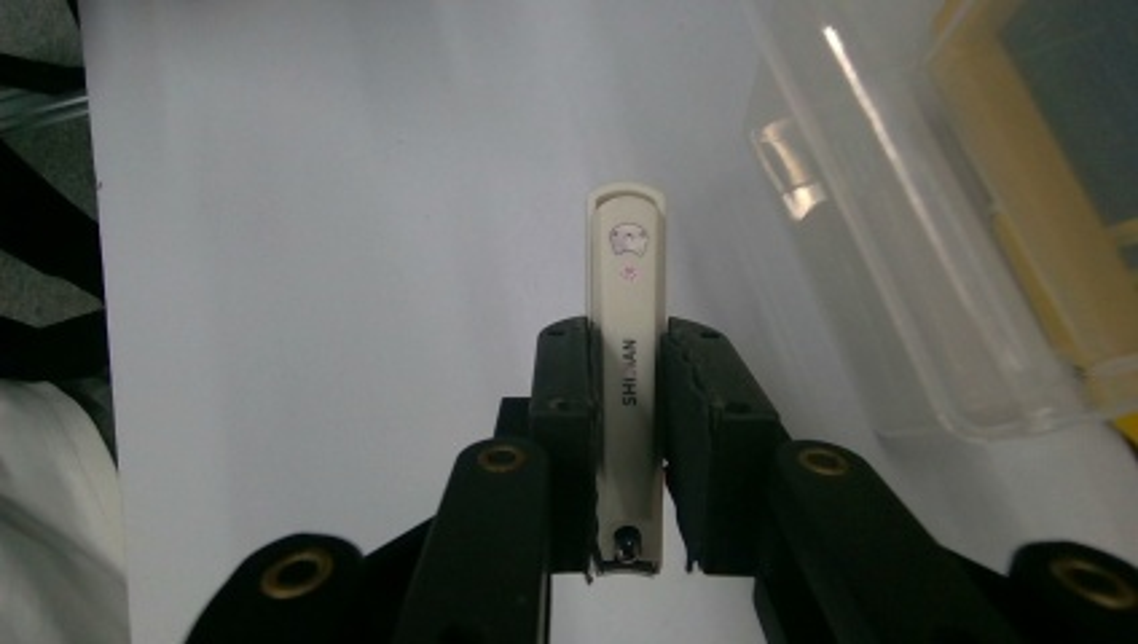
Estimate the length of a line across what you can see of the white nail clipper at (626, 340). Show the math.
Physical size ≈ 6.0 cm
Edges: (626, 183), (626, 570)
Apparent size = 570 − 183 = 387 px
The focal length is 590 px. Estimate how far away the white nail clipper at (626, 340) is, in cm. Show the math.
Distance from the camera = focal length × physical size ÷ apparent size = 590 × 6.0 ÷ 387 = 9.1 cm
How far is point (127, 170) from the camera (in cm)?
24.0
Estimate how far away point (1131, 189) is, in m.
0.18
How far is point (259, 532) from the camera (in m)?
0.20
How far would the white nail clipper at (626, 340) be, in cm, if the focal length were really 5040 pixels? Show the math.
Distance from the camera = focal length × physical size ÷ apparent size = 5040 × 6.0 ÷ 387 = 78.1 cm
